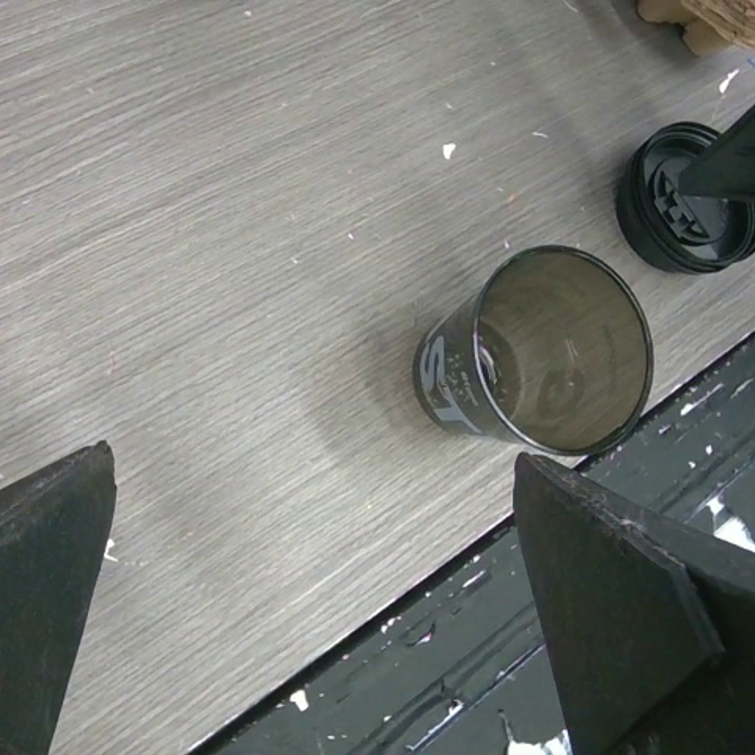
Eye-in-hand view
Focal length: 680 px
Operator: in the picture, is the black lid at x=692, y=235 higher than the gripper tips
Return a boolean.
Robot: true
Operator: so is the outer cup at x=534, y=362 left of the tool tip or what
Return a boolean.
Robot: false
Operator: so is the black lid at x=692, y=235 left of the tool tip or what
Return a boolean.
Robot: false
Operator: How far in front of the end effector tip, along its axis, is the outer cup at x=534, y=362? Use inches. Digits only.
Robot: 6.0
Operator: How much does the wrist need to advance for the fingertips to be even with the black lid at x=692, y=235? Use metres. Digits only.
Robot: 0.244
